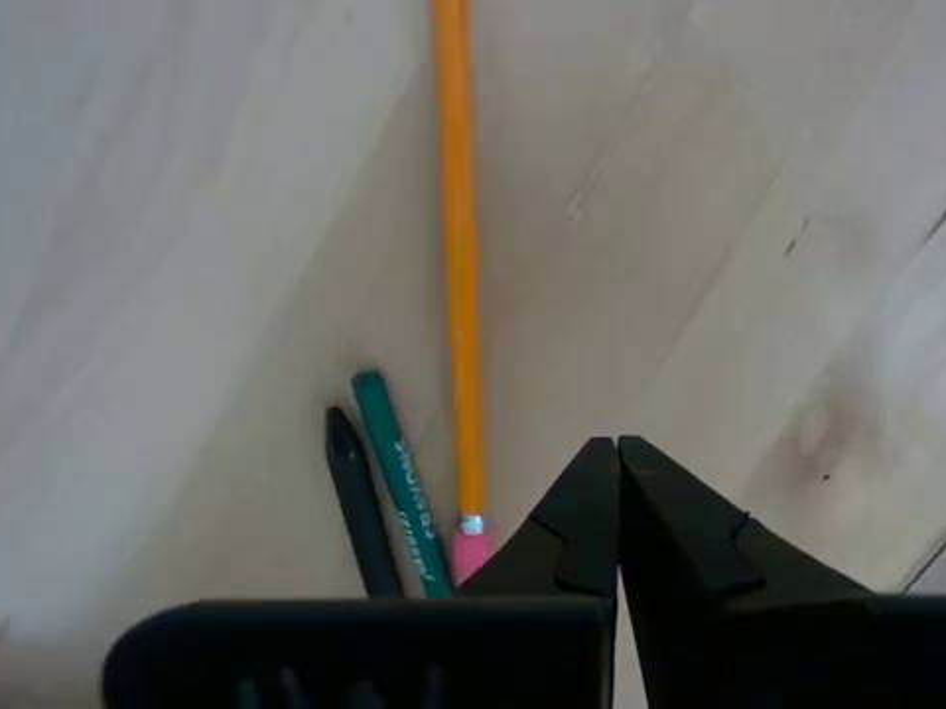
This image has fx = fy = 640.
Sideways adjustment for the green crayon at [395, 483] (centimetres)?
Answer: left by 5.3 cm
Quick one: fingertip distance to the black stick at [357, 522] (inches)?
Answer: approx. 3.6 in
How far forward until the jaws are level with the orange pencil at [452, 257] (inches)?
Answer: approx. 2.5 in
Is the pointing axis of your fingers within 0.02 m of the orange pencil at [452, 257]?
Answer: no
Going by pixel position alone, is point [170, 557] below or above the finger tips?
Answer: below
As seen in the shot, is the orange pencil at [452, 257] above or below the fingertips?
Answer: above
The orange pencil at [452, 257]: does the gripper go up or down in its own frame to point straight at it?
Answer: up
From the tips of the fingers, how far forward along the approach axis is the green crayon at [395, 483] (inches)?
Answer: approx. 2.1 in
